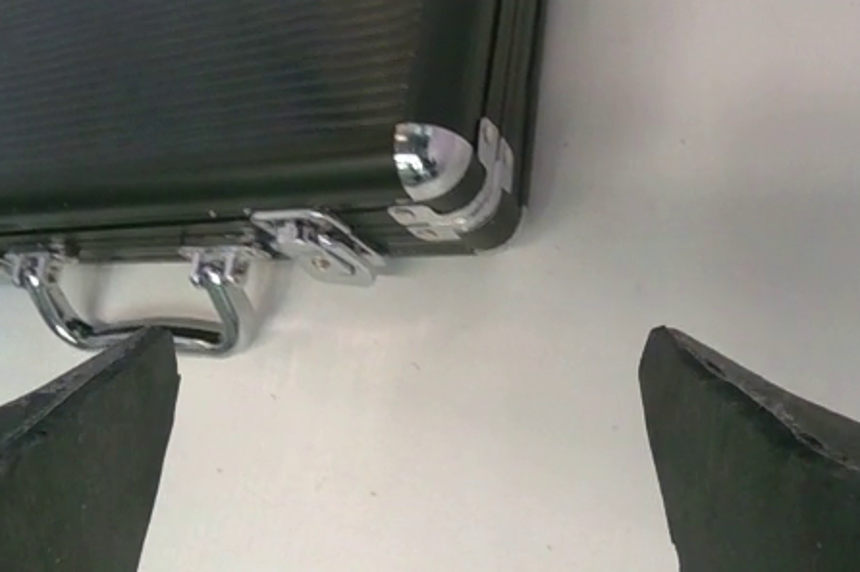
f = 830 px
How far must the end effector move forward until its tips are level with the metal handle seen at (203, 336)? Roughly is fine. 0.09 m
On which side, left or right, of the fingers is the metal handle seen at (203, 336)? Left
